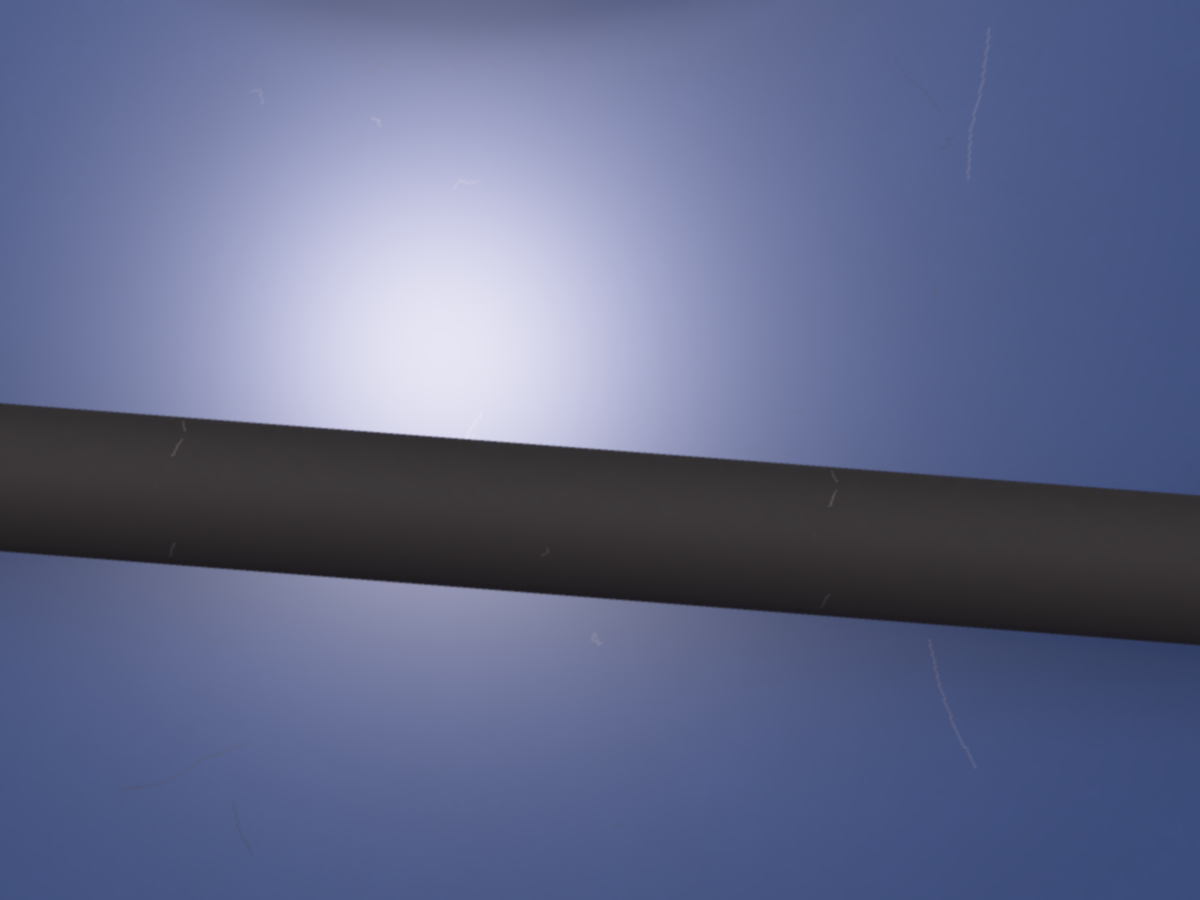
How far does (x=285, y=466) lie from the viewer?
0.460 m

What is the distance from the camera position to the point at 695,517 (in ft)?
1.501

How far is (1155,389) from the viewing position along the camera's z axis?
484 mm

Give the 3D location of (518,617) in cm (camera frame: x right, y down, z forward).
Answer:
(-1.4, 2.9, 48.2)

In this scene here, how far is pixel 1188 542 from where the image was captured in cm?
45.6

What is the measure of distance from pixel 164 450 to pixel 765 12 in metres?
0.130

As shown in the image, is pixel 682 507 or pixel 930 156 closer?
pixel 682 507

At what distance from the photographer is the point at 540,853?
18.81 inches

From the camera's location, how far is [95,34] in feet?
1.619

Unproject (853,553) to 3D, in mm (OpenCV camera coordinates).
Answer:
(41, 17, 456)

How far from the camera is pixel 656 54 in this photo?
0.491 m

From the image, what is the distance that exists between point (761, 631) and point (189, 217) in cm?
12.3

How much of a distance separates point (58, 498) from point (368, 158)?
82 millimetres

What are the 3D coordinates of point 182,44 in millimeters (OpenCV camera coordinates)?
(-73, -71, 493)

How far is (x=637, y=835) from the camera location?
47.8 cm

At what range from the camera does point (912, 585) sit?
0.458 metres

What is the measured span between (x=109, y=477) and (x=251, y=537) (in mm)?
25

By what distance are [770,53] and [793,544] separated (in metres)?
0.091
